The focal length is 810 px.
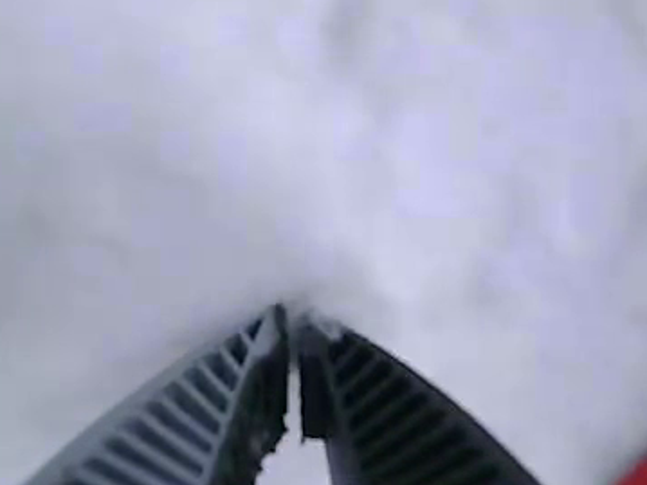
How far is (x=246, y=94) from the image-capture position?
0.104 m

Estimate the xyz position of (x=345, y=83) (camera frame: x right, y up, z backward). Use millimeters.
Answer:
(3, 20, -104)

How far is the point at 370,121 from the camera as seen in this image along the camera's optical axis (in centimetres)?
10.6

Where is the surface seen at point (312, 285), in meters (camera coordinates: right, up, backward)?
(-0.002, -0.006, -0.116)

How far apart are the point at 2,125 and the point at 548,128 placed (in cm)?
7.2

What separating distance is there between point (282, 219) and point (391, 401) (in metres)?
0.028

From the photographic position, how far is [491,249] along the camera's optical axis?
113 mm

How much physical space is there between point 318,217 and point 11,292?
45 mm

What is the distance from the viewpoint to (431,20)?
3.93 inches

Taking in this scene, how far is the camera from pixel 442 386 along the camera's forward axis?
123 millimetres

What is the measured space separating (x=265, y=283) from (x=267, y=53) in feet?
0.109

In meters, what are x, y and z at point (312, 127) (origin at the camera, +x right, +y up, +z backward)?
(-0.001, 0.015, -0.106)

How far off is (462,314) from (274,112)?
40mm

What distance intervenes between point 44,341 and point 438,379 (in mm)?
58

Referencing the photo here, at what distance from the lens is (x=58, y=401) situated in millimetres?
125

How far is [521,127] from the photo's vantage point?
0.346 feet

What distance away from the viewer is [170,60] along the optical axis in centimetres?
10.3

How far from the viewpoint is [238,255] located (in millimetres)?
114
